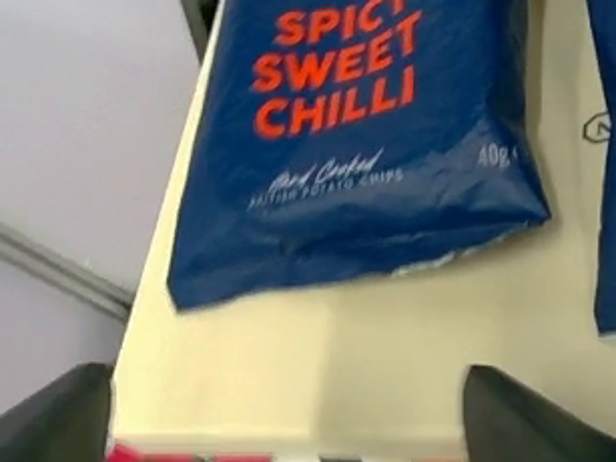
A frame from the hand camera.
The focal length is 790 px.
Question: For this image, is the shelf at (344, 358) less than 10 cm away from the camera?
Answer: No.

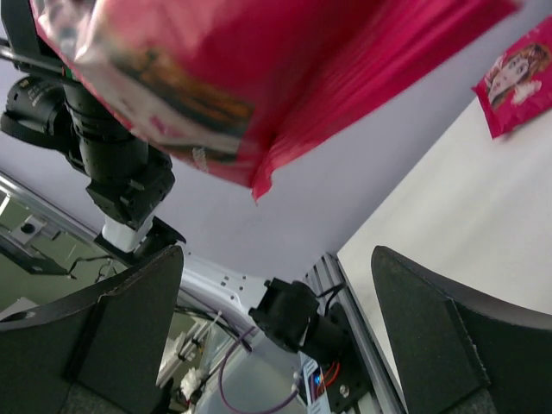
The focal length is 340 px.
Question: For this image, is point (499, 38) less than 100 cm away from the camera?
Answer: Yes.

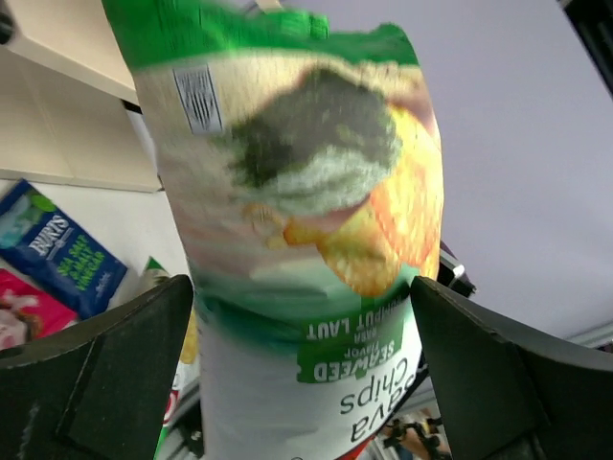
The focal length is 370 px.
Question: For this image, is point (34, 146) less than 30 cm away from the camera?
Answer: No.

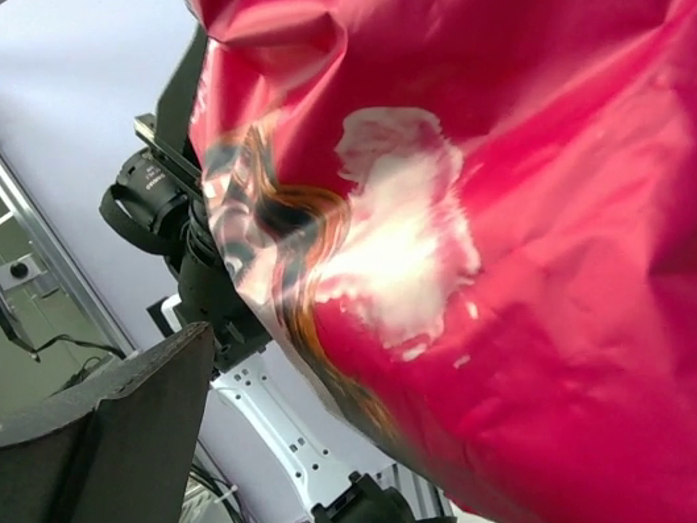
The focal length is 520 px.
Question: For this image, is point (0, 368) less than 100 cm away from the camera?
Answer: No.

